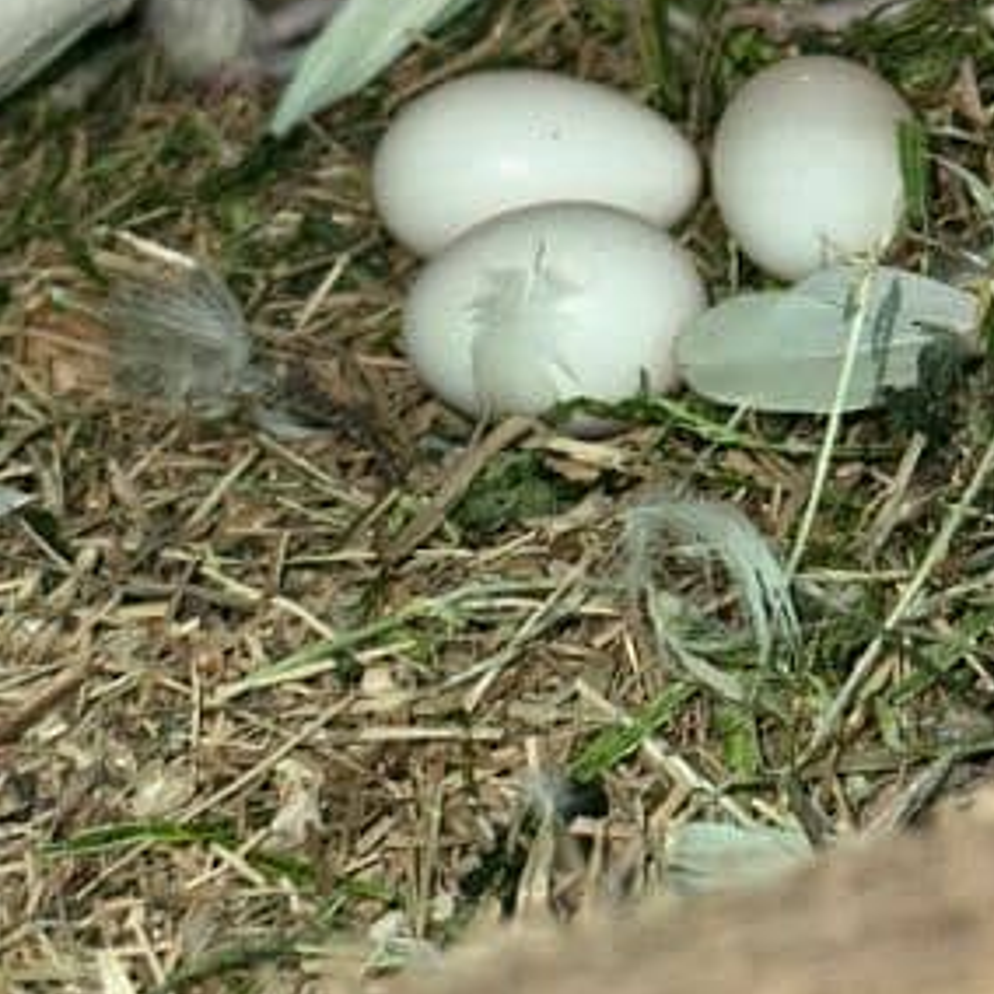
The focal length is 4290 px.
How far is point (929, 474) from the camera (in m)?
0.497
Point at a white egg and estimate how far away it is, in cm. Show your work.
Position in the image: (526, 155)
Opposite edges: (376, 162), (691, 148)
Apparent size = sqrt((691 - 376)**2 + (162 - 148)**2) = 315 px
True size ~ 3.8 cm
Distance from the camera = focal length * true size / apparent size = 4290 * 3.8 / 315 = 51.8 cm
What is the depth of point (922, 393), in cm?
49.4
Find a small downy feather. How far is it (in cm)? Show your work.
Position in the image: (827, 341)
Opposite edges: (680, 369), (978, 313)
Apparent size = sqrt((978 - 680)**2 + (369 - 313)**2) = 303 px
True size ~ 3.5 cm
Distance from the camera = focal length * true size / apparent size = 4290 * 3.5 / 303 = 49.6 cm
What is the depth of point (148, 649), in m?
0.497
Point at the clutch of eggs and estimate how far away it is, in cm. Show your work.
Position in the image: (607, 215)
Opposite edges: (418, 278), (908, 117)
Apparent size = sqrt((908 - 418)**2 + (278 - 117)**2) = 516 px
True size ~ 6.1 cm
Distance from the camera = focal length * true size / apparent size = 4290 * 6.1 / 516 = 50.7 cm
